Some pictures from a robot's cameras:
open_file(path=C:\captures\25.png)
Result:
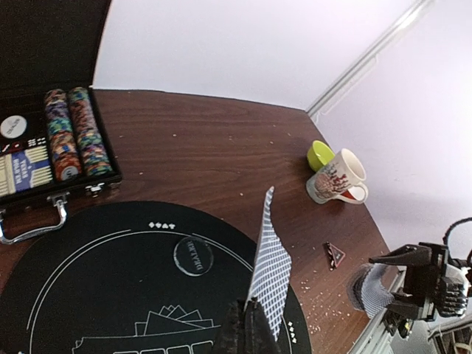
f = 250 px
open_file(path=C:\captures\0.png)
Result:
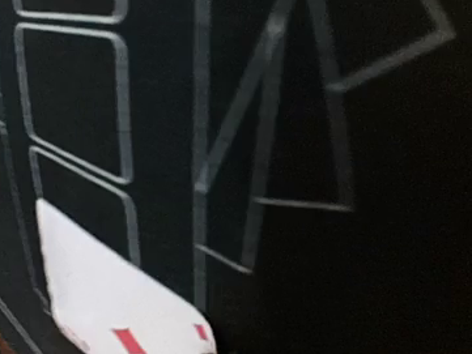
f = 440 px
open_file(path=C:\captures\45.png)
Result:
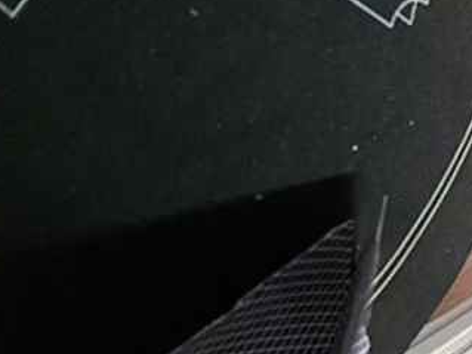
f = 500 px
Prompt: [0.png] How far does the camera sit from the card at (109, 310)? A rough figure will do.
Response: Approximately 12 cm.

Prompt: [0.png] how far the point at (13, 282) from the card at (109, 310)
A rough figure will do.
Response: They're about 8 cm apart.

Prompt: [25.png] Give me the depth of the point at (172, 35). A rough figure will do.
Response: Roughly 42 cm.

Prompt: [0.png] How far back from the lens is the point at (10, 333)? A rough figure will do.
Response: Roughly 22 cm from the viewpoint.

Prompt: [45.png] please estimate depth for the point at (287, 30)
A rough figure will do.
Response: I'd estimate 11 cm.

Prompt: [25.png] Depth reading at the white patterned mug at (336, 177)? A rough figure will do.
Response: The white patterned mug at (336, 177) sits about 56 cm away.

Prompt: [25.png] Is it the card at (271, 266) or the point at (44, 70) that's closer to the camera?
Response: The card at (271, 266) is closer.

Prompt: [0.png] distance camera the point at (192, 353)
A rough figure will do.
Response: Somewhere near 10 cm.

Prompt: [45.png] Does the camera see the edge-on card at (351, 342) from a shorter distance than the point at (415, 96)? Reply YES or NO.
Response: YES.

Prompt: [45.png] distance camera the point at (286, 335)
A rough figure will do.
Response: Somewhere near 12 cm.

